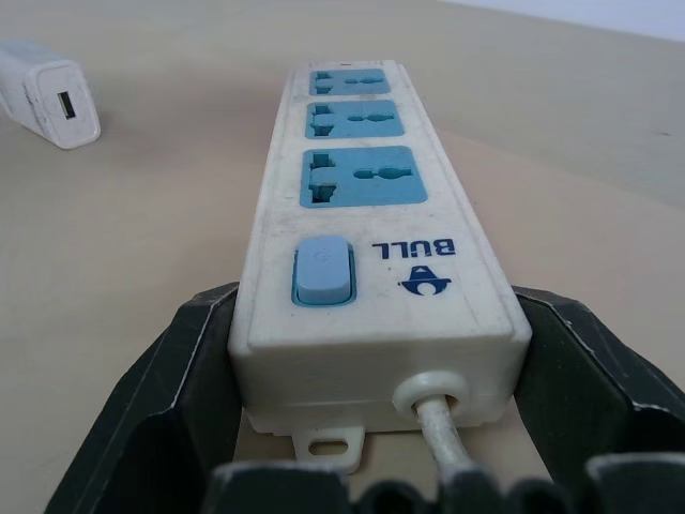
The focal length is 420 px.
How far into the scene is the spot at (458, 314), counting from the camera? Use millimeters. about 76 mm
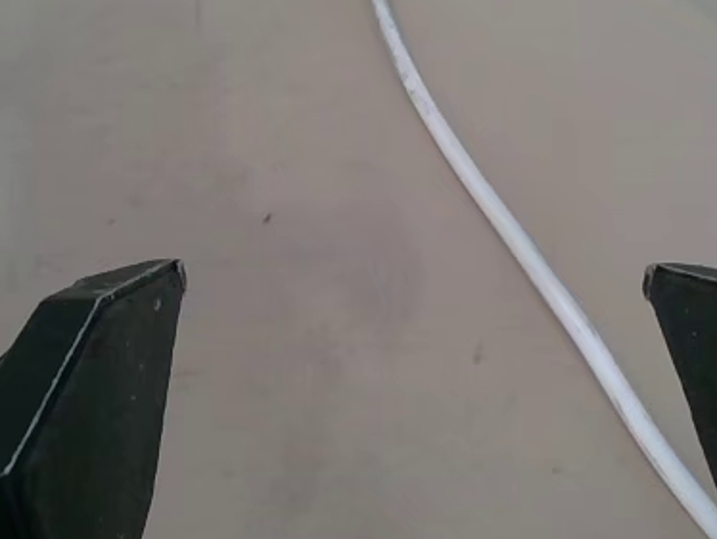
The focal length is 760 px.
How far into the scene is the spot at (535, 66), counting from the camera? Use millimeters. about 276 mm
